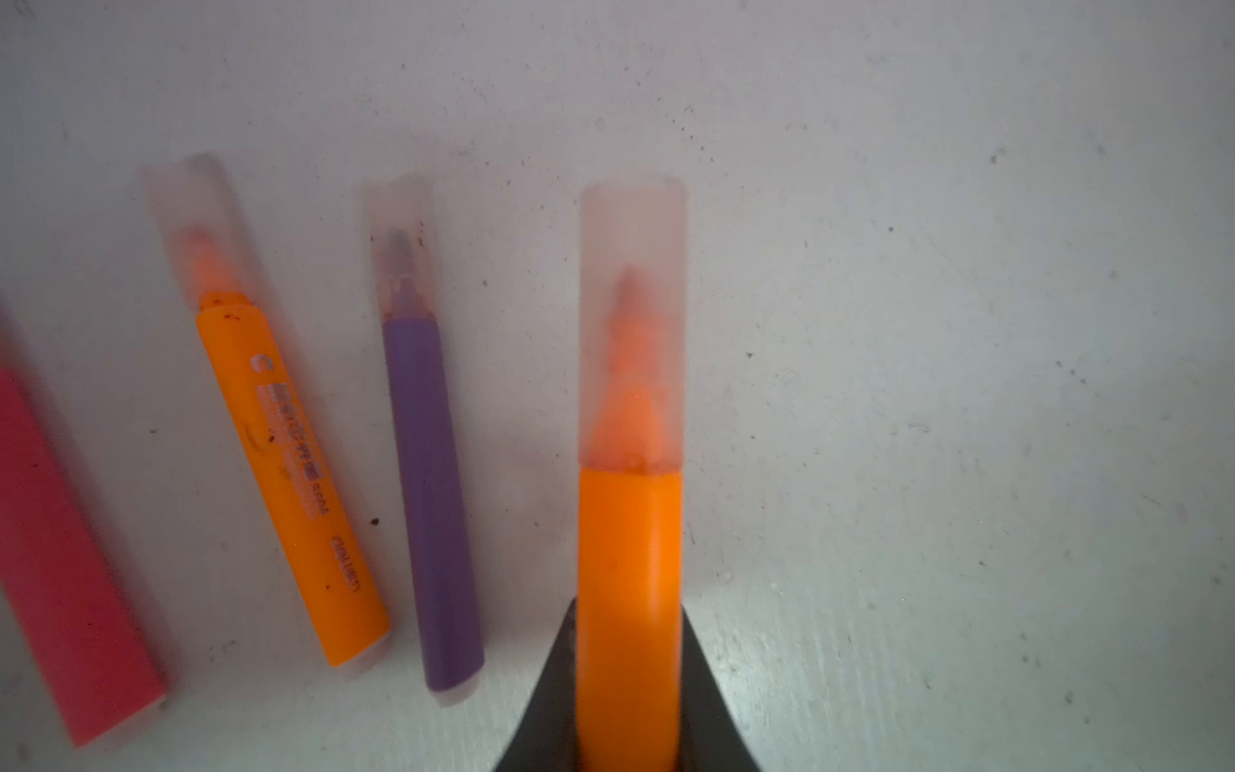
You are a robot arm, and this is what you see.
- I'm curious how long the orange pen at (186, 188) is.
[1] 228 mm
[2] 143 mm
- 2
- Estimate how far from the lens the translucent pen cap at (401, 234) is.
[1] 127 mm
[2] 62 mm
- 1
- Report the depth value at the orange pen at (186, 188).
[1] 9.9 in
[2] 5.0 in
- 2
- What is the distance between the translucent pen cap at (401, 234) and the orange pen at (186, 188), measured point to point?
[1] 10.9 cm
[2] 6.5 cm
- 2
